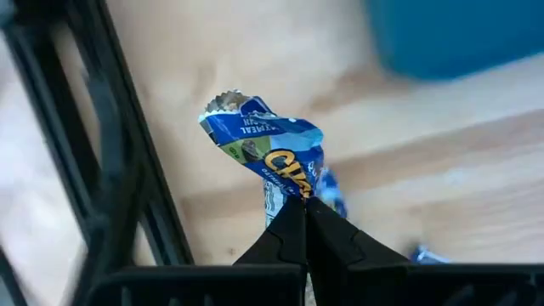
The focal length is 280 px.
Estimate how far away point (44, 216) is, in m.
0.279
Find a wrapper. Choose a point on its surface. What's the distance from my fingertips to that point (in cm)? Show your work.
Where the fingertips would meet: pixel (299, 203), depth ~ 11.0 cm
Wrapper: pixel (273, 143), depth ~ 9.7 cm
Ahead = object depth - fingertip depth = 9.7 - 11.0 = -1.3 cm
Right of the fingertips ~ -1.0 cm
Down from the fingertips ~ -2.3 cm
Straight-line distance = sqrt(ahead**2 + right**2 + down**2) = sqrt((-1.3)**2 + (-1.0)**2 + (-2.3)**2) = 2.8 cm
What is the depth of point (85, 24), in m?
0.193
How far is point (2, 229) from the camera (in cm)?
29.6
